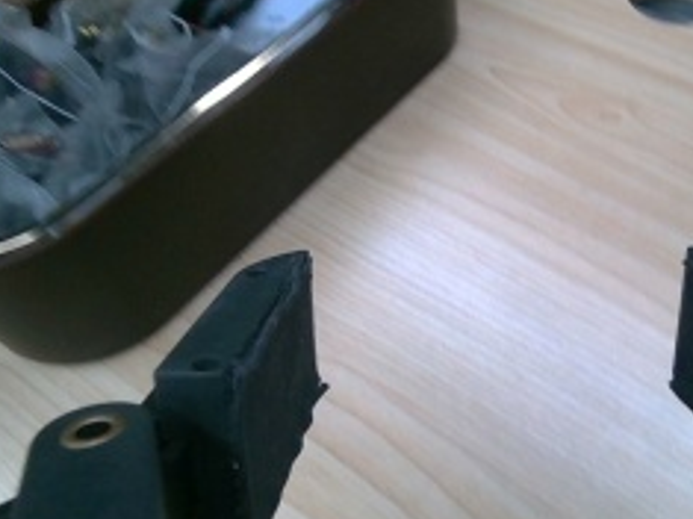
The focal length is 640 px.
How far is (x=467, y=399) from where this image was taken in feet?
0.69

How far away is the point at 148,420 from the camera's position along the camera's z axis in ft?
0.23

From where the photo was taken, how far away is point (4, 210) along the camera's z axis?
8.56 inches

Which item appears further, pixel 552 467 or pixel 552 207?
pixel 552 207

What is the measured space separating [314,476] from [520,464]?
0.07 metres

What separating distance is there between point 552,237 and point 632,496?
0.320 ft

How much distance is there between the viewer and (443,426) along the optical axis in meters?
0.21

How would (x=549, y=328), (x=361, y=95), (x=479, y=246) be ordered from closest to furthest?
(x=549, y=328) < (x=479, y=246) < (x=361, y=95)

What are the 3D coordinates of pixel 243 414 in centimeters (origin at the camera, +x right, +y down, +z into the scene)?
(-1.1, 1.7, 7.2)

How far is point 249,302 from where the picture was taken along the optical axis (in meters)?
0.09

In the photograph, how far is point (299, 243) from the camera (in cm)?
25.8

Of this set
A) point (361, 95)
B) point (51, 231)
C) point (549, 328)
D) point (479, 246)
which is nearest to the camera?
point (51, 231)

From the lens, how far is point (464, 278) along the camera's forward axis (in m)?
0.24

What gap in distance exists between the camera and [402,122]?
285mm

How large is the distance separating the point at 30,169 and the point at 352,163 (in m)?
0.12

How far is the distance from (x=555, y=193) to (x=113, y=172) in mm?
160

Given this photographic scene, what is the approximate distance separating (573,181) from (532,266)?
45mm

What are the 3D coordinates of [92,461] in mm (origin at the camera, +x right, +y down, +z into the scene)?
(-24, 19, 65)

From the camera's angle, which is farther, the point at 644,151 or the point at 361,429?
the point at 644,151

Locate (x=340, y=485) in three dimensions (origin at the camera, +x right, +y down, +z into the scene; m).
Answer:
(-0.001, 0.070, 0.204)

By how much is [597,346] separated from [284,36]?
153mm

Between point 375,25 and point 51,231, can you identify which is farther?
point 375,25

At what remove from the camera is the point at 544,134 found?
0.879ft
